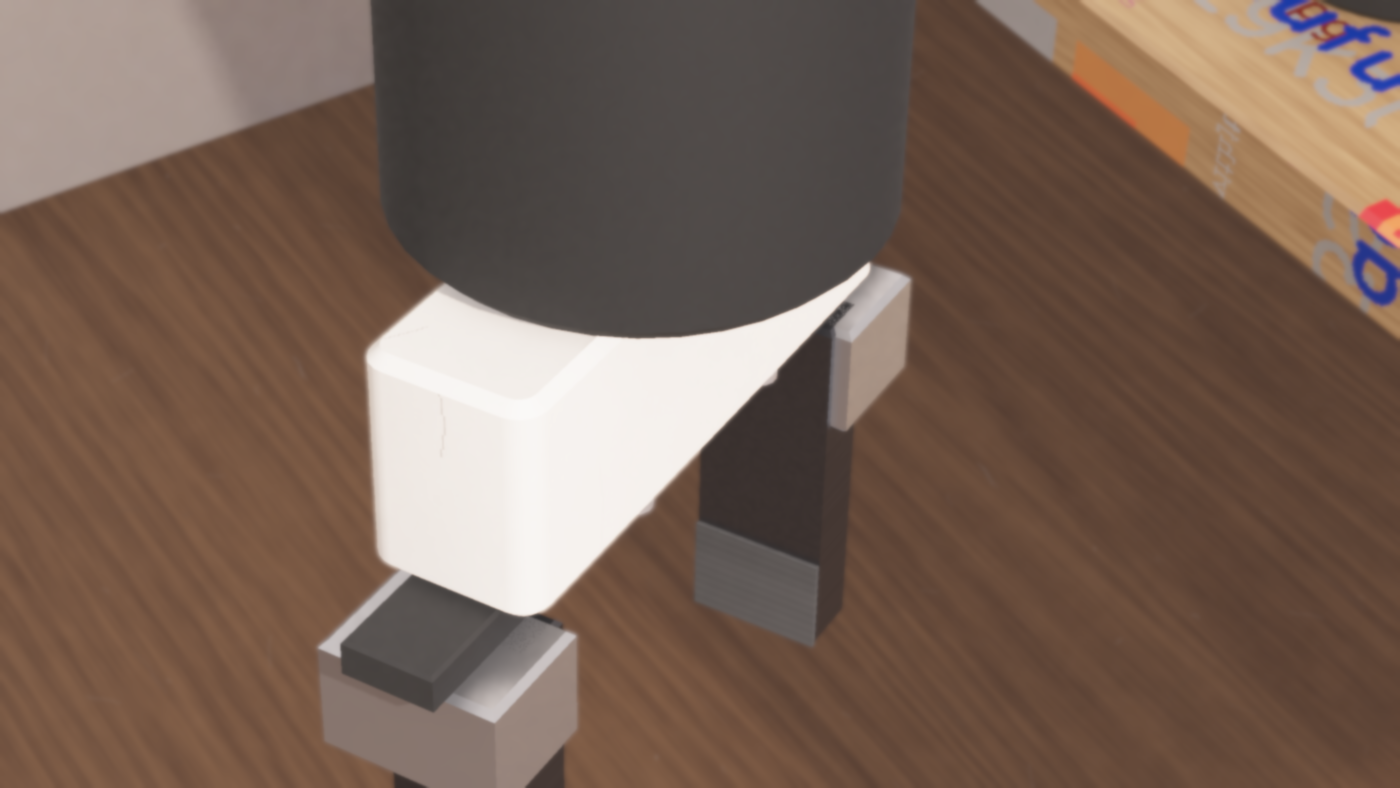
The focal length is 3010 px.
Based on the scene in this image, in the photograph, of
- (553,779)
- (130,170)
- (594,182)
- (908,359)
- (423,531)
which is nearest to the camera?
(594,182)

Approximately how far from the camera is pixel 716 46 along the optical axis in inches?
13.58

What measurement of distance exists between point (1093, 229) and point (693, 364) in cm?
174.9

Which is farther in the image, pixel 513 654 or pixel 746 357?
pixel 746 357

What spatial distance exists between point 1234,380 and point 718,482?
61.84 inches

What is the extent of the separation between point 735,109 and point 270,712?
1.452m

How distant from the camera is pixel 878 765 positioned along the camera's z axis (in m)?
1.742

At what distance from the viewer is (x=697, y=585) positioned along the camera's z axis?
48.4 cm

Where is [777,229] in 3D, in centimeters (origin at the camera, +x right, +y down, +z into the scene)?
(0.9, -2.0, 36.4)

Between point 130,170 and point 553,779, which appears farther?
point 130,170

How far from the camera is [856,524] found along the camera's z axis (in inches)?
74.46

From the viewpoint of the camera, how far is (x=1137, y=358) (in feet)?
6.615

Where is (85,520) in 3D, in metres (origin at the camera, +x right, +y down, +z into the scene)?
(-0.384, 0.079, 1.881)

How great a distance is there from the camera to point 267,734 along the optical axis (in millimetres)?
1751

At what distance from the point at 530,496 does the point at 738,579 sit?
0.377ft

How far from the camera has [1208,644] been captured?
5.968 ft

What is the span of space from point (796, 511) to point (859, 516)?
143.5 centimetres

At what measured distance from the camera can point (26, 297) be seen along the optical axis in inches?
80.39

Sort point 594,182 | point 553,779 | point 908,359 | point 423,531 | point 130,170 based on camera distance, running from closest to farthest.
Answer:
point 594,182
point 423,531
point 553,779
point 908,359
point 130,170

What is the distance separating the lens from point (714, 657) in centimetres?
180.3

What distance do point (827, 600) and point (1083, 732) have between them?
1.313 m

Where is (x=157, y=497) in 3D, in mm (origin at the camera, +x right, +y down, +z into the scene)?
(-342, 65, 1898)
